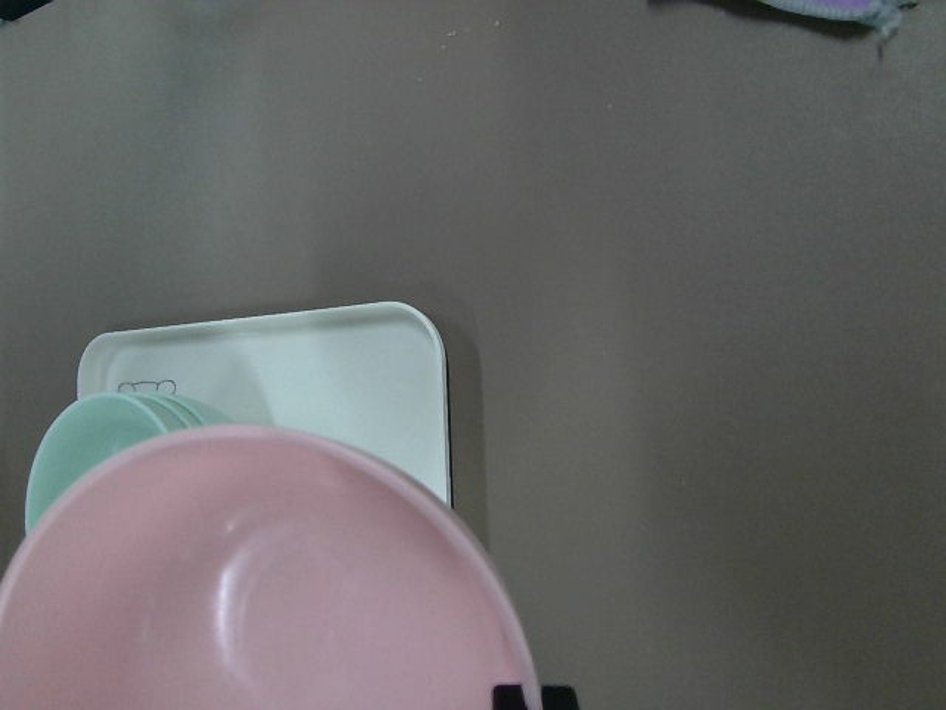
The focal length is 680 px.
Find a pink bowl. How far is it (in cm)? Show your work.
Pixel: (234, 568)
Edge pixels: (11, 567), (491, 567)
Size in the image = 491 - 11 = 480 px
Real size ≈ 13.2 cm
Distance from the camera = focal length × real size / size in the image = 680 × 13.2 / 480 = 18.7 cm
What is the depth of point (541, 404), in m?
0.353
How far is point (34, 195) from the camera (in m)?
0.552
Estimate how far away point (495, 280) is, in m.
0.367
